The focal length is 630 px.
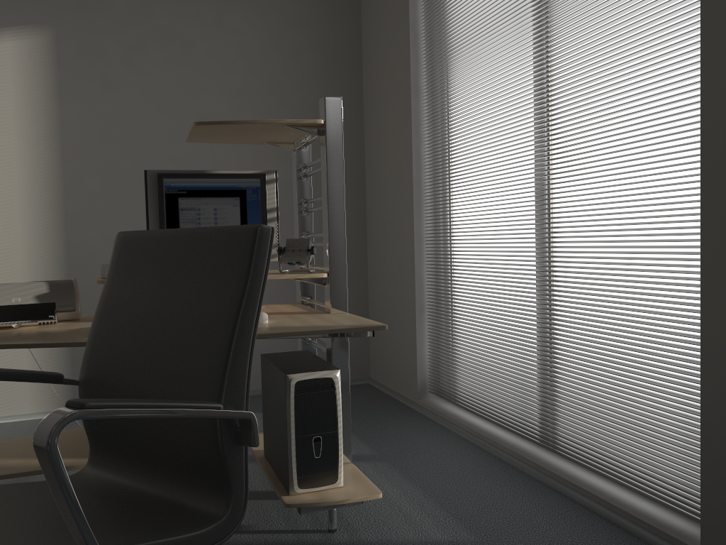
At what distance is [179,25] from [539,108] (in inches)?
98.2

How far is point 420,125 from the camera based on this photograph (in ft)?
12.2

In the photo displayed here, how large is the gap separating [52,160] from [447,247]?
2.40m

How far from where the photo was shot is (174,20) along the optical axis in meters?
3.97

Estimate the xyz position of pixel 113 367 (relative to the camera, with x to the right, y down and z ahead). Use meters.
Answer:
(-0.55, 0.21, 1.37)

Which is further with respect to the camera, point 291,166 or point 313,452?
point 291,166

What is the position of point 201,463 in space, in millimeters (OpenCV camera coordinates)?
(-313, 370, 1218)

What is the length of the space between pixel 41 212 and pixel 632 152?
3.25 metres

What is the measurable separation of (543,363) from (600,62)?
1226 millimetres

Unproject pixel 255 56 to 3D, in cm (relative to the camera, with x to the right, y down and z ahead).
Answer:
(-71, -143, 415)

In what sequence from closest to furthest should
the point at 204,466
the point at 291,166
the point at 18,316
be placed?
the point at 204,466 < the point at 18,316 < the point at 291,166

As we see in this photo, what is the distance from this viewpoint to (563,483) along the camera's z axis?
2490 millimetres

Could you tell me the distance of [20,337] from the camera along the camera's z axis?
1.99 meters

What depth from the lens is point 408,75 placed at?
12.2 ft

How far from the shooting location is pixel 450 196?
3402mm

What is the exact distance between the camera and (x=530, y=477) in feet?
8.65

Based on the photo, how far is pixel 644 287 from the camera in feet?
7.04

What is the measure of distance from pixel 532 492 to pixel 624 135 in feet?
4.66

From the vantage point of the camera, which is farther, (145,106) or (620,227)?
(145,106)

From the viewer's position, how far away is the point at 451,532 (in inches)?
85.2

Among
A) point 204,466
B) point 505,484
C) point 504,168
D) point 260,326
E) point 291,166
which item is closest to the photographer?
point 204,466

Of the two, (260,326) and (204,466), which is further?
(260,326)

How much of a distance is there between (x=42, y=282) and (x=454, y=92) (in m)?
2.19
